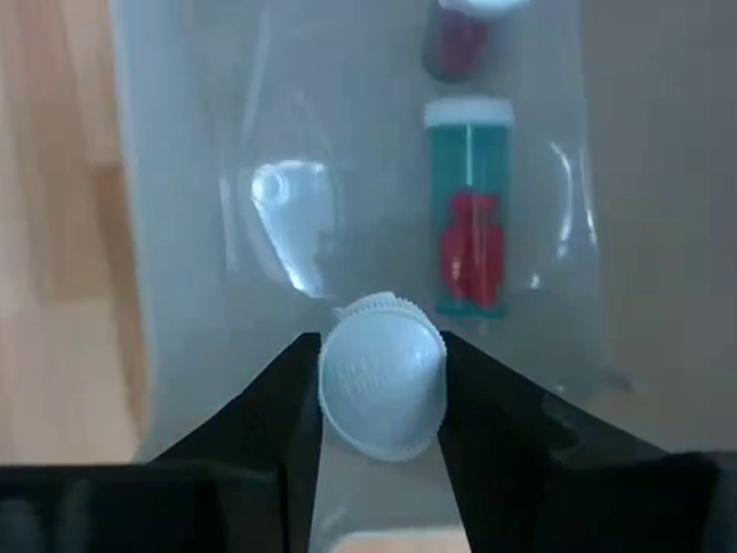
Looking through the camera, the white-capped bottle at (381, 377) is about 0.090 m away.
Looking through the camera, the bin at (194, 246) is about 0.137 m away.
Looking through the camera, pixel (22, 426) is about 0.172 m away.
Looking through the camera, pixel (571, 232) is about 0.161 m away.
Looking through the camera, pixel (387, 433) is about 0.091 m away.
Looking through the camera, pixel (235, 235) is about 0.163 m away.
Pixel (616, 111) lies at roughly 0.158 m from the camera.
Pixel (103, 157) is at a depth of 0.168 m.
